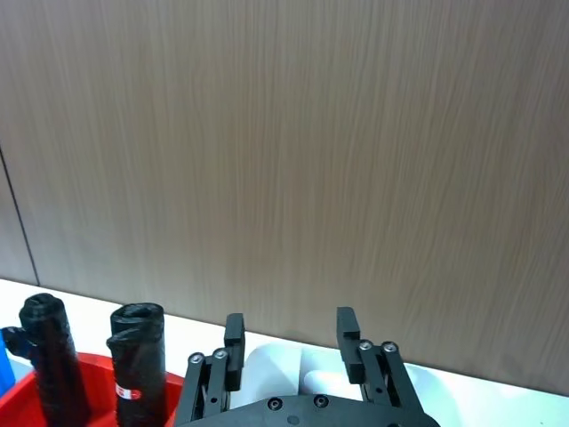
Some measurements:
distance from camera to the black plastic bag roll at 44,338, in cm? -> about 33.0cm
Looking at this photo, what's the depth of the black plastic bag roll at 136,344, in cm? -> about 30.8cm
